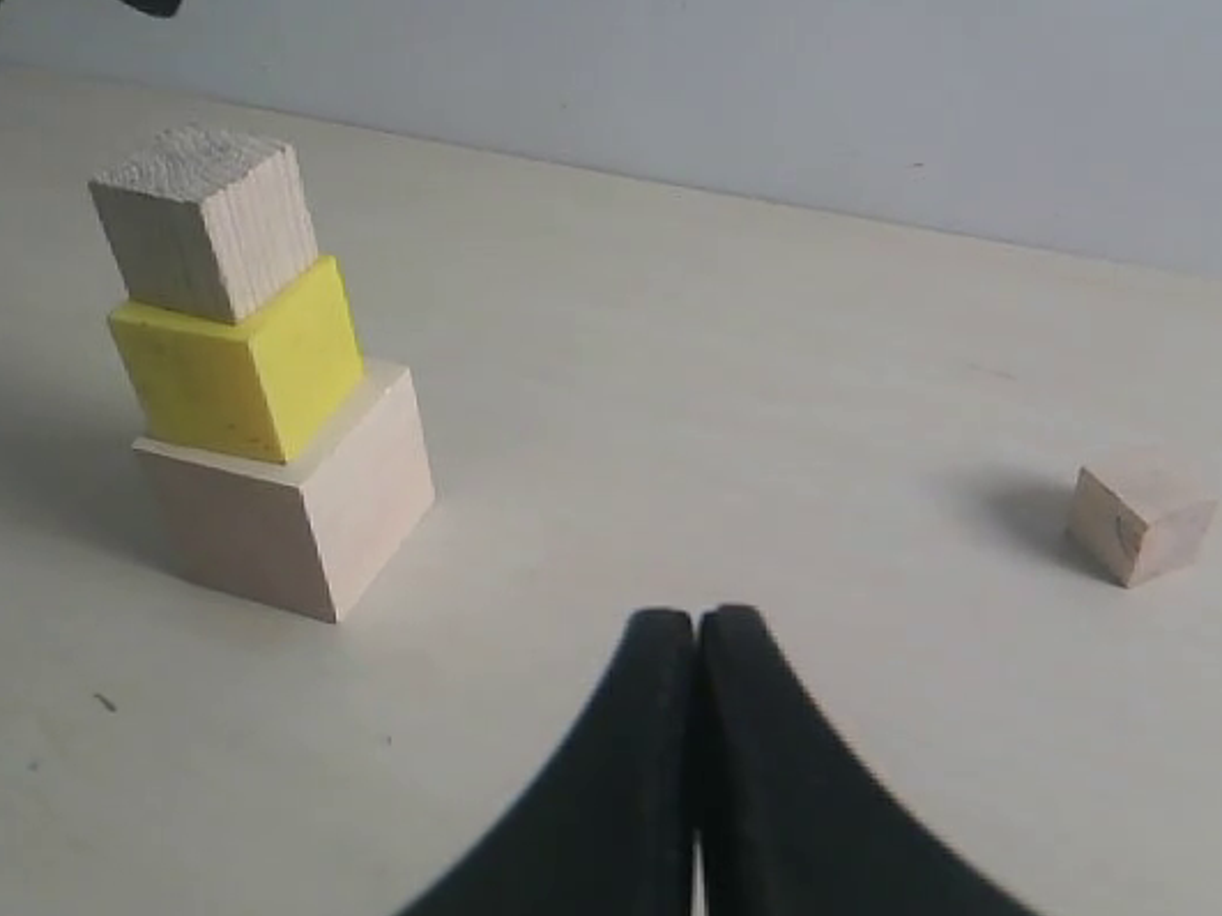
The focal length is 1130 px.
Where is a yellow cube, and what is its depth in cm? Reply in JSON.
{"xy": [249, 387], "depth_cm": 41.9}
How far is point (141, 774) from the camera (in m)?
0.425
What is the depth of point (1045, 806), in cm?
41.0
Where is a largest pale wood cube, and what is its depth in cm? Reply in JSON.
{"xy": [300, 535], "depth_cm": 45.0}
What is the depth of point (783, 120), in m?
0.732
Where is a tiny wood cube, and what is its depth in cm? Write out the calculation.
Position in the image: (208, 224)
Endpoints: (175, 130), (246, 315)
Size in the image = √((246 - 175)² + (315 - 130)²) = 198 px
Real size ≈ 7.2 cm
Distance from the camera = focal length × real size / size in the image = 1130 × 7.2 / 198 = 41.1 cm
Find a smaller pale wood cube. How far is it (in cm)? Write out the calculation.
Position in the image: (1142, 512)
Endpoints: (1091, 463), (1190, 562)
Size in the image = √((1190 - 1091)² + (562 - 463)²) = 140 px
Real size ≈ 6.1 cm
Distance from the camera = focal length × real size / size in the image = 1130 × 6.1 / 140 = 49.2 cm
